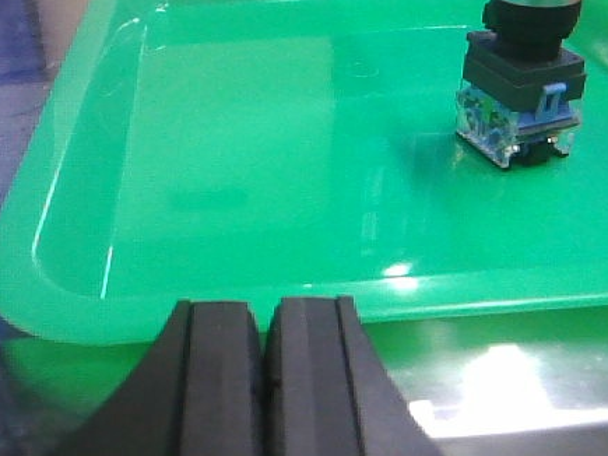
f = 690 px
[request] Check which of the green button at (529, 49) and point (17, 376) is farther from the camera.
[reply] the green button at (529, 49)
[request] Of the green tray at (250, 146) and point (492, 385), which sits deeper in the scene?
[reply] the green tray at (250, 146)
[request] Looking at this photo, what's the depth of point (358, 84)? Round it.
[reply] 32 centimetres
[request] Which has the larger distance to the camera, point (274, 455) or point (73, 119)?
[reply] point (73, 119)
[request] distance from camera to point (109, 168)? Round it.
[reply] 25 centimetres
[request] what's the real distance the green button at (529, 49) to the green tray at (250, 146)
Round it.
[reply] 11 centimetres
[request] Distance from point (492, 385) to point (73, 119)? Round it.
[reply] 16 centimetres
